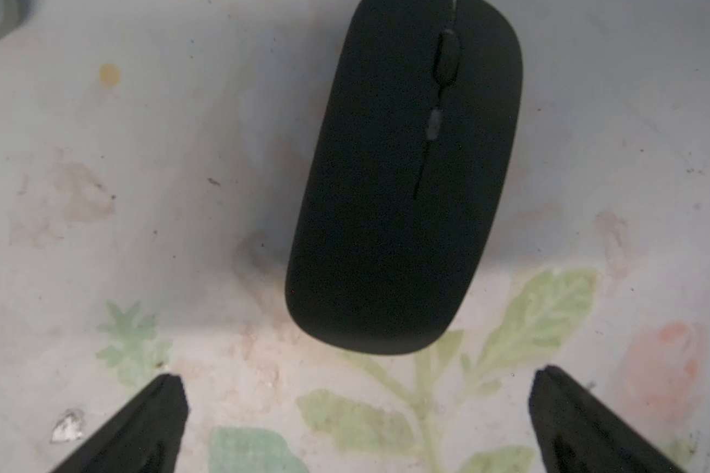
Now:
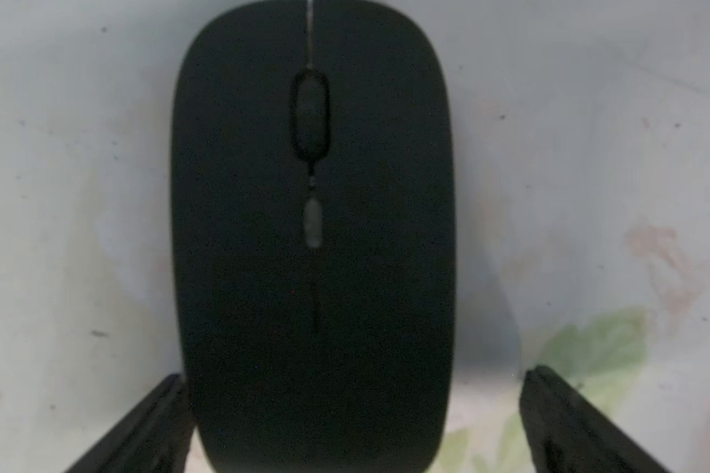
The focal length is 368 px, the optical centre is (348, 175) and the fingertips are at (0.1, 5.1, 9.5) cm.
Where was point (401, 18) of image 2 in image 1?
[501, 21]
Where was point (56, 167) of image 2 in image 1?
[224, 43]
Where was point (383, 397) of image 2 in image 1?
[435, 266]
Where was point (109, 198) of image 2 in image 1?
[256, 79]
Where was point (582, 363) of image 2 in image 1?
[550, 300]
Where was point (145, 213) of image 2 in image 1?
[279, 99]
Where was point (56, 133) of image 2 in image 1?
[233, 18]
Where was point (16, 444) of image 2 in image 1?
[113, 256]
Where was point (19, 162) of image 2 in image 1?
[196, 30]
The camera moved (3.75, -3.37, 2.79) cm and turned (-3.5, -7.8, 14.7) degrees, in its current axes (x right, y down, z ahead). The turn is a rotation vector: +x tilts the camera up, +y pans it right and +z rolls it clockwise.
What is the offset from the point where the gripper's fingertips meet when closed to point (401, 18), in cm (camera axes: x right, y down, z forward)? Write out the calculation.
Same point in image 1: (501, 21)
Lens distortion: small
Corrected for the turn = (501, 21) rotated by (3.5, 7.8, -14.7) degrees = (516, -61)
Parallax in x = 516 - 401 = 115 px
Pixels from centre = 516 - 348 = 168 px
Depth = (focal length · move right - pixels from centre · move ahead) / parallax = (368 · 3.75 - 168 · 2.79) / 115 = (1380 - 468.72) / 115 = 911.28 / 115 = 7.9 cm
Right of the camera ≈ 1.1 cm
Down from the camera ≈ -3.2 cm
Offset = (right, down, depth) - fingertips = (1.1, -3.2, 7.9) - (0.1, 5.1, 9.5) = (1.0, -8.3, -1.6) cm
Would the fingertips close on that exact spot? no
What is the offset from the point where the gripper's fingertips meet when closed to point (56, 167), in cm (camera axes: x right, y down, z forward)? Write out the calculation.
Same point in image 1: (224, 43)
Lens distortion: small
Corrected for the turn = (224, 43) rotated by (3.5, 7.8, -14.7) degrees = (244, 52)
Parallax in x = 244 - 56 = 188 px
Pixels from centre = 244 - 348 = -104 px
Depth = (focal length · move right - pixels from centre · move ahead) / parallax = (368 · 3.75 - (-104) · 2.79) / 188 = (1380 - (-290.16)) / 188 = 1670.16 / 188 = 8.9 cm
Right of the camera = (x - centre x) · depth / focal length = (56 - 348) · 8.9 / 368 = -7.1 cm
Down from the camera = (y - centre y) · depth / focal length = (167 - 175) · 8.9 / 368 = -0.2 cm
Offset = (right, down, depth) - fingertips = (-7.1, -0.2, 8.9) - (0.1, 5.1, 9.5) = (-7.2, -5.3, -0.6) cm
Would the fingertips close on that exact spot? no
